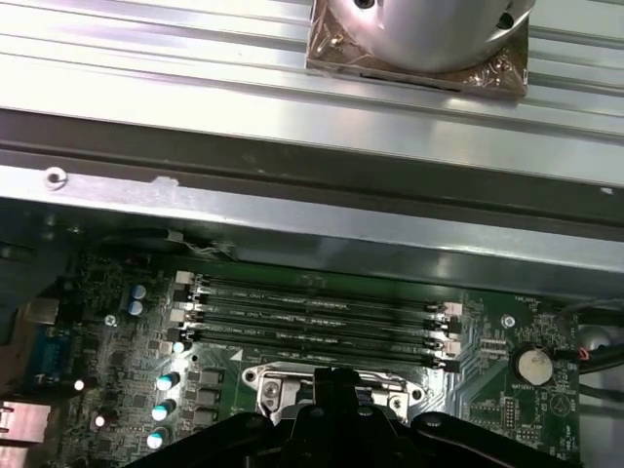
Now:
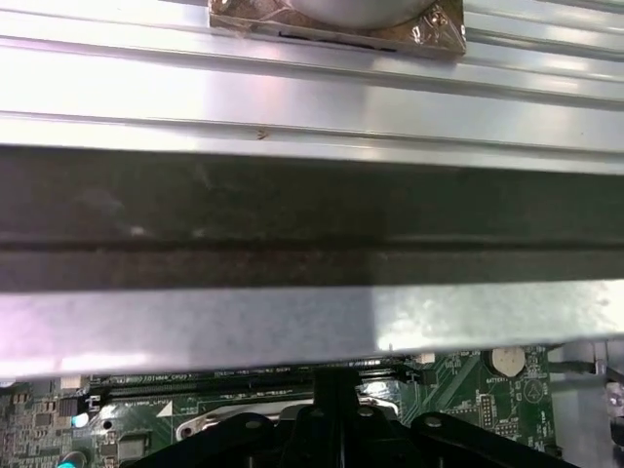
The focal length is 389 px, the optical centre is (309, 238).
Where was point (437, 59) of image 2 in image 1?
[499, 100]
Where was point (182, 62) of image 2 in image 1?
[282, 95]
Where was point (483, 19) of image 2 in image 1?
[548, 65]
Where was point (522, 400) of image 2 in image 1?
[547, 411]
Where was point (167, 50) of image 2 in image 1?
[271, 85]
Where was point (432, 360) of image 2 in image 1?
[459, 352]
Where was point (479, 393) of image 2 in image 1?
[503, 395]
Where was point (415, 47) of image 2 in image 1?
[478, 88]
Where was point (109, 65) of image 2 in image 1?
[228, 95]
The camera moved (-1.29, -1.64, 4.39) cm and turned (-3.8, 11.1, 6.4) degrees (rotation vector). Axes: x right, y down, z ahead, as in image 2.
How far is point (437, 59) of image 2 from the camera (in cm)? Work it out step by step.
Same point in image 1: (499, 100)
Lens distortion: small
Corrected for the turn = (499, 100) rotated by (3.8, -11.1, -6.4) degrees = (400, 65)
Shift in x = 400 - 437 = -37 px
Pixels from centre = 400 - 309 = 91 px
Depth = (focal length * move right - pixels from centre * move ahead) / shift = (389 * (-1.29) - 91 * 4.39) / (-37) = (-501.81 - 399.49) / (-37) = -901.3 / (-37) = 24.4 cm
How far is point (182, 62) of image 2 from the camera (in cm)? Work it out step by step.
Same point in image 1: (282, 95)
Lens distortion: small
Corrected for the turn = (282, 95) rotated by (3.8, -11.1, -6.4) degrees = (184, 67)
Shift in y = 67 - 62 = 5 px, too small to triangulate
Depth: about 21.3 cm
